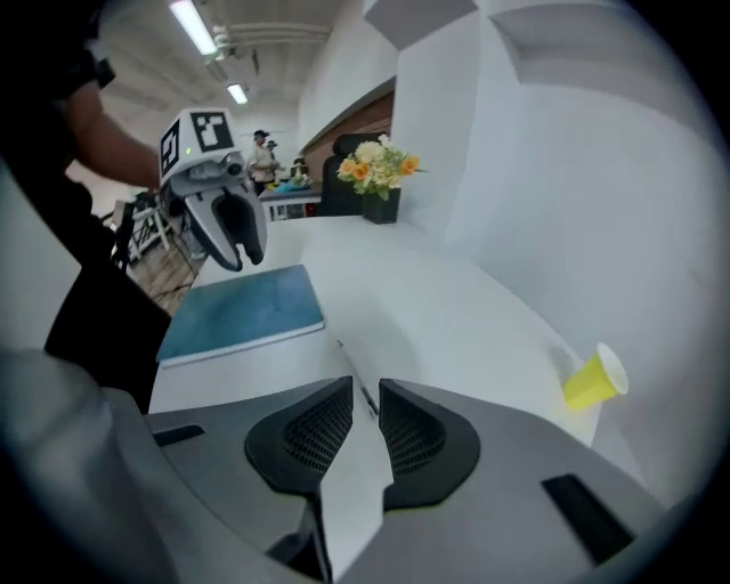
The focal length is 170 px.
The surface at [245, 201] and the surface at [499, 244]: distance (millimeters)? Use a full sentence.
From the surface at [245, 201] to the surface at [499, 244] it is 641 millimeters.
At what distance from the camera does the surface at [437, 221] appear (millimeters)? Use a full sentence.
The surface at [437, 221] appears at a camera distance of 471 millimeters.
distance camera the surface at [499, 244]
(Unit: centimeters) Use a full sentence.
The z-distance from the camera to the surface at [499, 244] is 45.4 centimeters.
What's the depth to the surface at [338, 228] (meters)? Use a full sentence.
In camera coordinates, the surface at [338, 228] has a depth of 0.476 meters.
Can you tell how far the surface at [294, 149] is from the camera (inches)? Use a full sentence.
The surface at [294, 149] lies at roughly 117.6 inches from the camera.
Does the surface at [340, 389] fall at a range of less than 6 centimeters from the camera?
no
